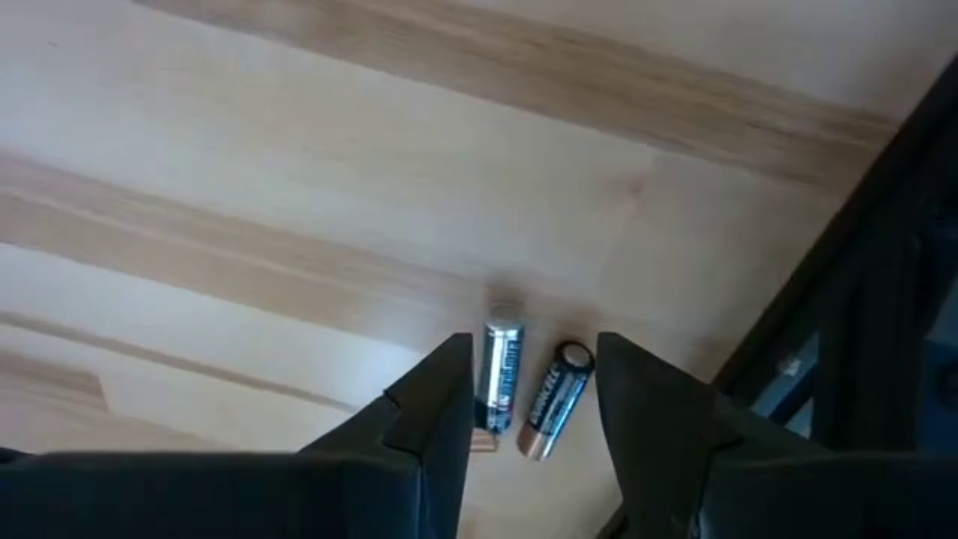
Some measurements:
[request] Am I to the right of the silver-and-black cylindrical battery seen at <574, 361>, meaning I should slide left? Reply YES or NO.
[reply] NO
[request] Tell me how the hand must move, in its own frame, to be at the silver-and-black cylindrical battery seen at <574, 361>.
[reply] 1.8 cm right, 2.6 cm down, 4.2 cm forward
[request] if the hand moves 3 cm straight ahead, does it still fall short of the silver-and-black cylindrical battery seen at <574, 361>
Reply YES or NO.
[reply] YES
